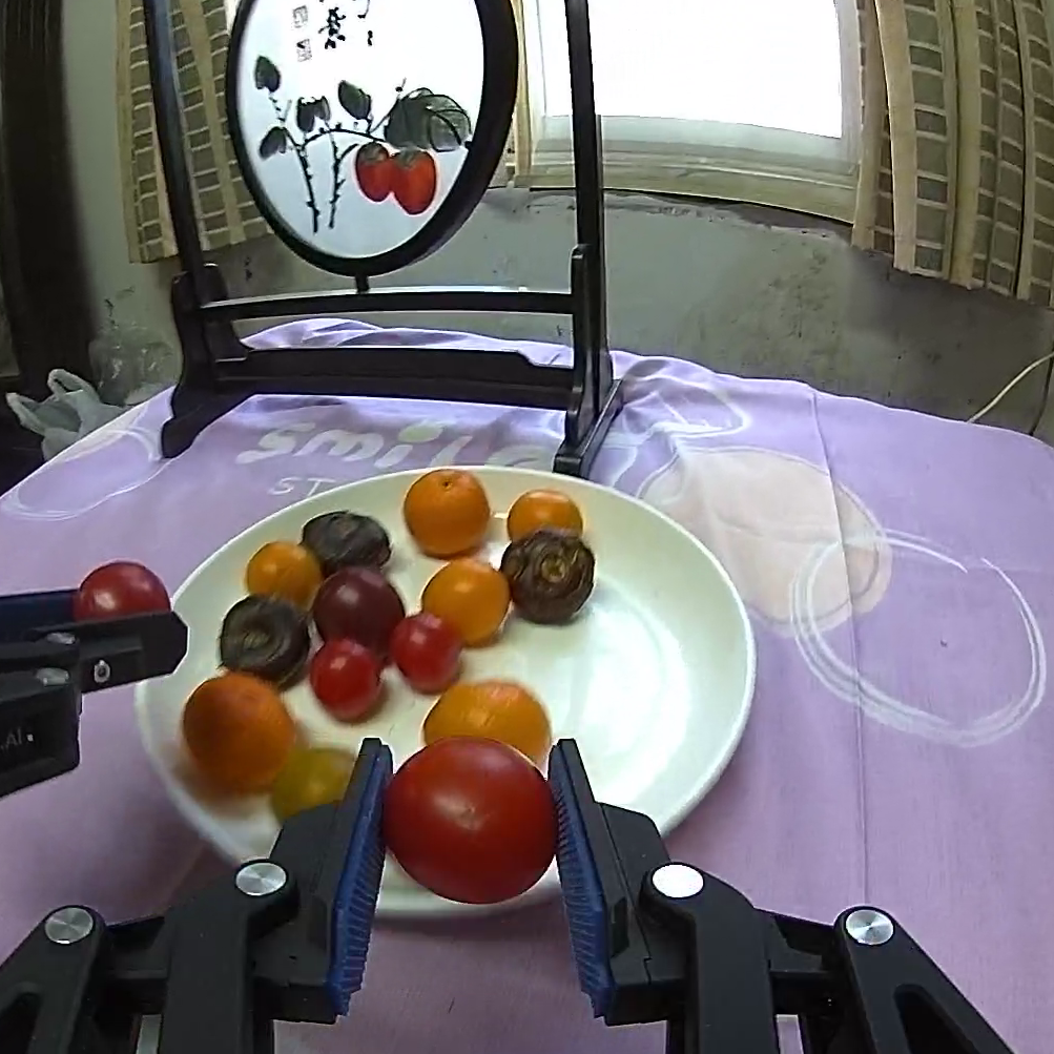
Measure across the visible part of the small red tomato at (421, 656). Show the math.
Real size ≈ 2.7 cm
Edge pixels: (404, 675), (452, 626)
Apparent size = sqrt((452 - 404)^2 + (675 - 626)^2) = 69 px
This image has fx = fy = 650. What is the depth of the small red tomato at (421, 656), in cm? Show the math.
Depth = focal length * real size / apparent size = 650 * 2.7 / 69 = 25.4 cm
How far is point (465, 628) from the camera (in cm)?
27.7
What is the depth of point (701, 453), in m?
0.398
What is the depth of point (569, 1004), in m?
0.168
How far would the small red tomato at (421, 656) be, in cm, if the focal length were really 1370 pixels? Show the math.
Depth = focal length * real size / apparent size = 1370 * 2.7 / 69 = 53.6 cm
